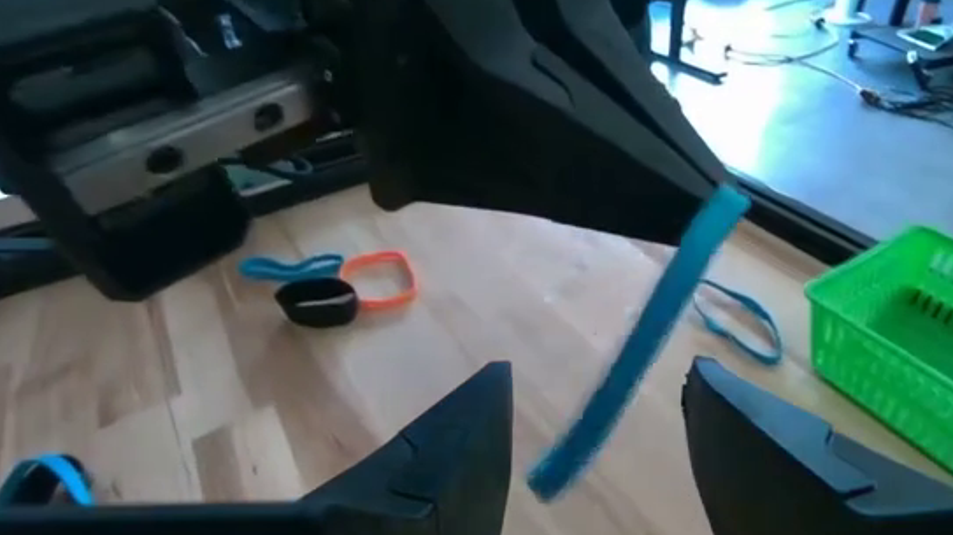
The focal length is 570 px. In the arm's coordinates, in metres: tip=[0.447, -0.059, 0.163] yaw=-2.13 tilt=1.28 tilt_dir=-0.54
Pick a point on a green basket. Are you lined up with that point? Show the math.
Green basket: at (945, 327)
Going straight down, the gripper lands: below the picture
Gap right in the picture ≈ 0.219 m
Gap up in the picture ≈ 0.184 m
Picture right, in the arm's axes = (cos(yaw), sin(yaw)) = (cos(-2.13), sin(-2.13)) = (-0.531, -0.848)
Picture up, in the arm's axes = (-sin(yaw), cos(yaw)) = (0.848, -0.531)
Move = gap right × picture right + gap up × picture up = 0.219 × (-0.531, -0.848) + 0.184 × (0.848, -0.531) = (0.040, -0.283) m
New position = tip + move = (0.447, -0.059) + (0.040, -0.283) = (0.487, -0.342) m
Length of the move = √(0.040² + (-0.283)²) = 0.286 m
Lined up (within 0.02 m)? 0.286 ≥ 0.02, so no
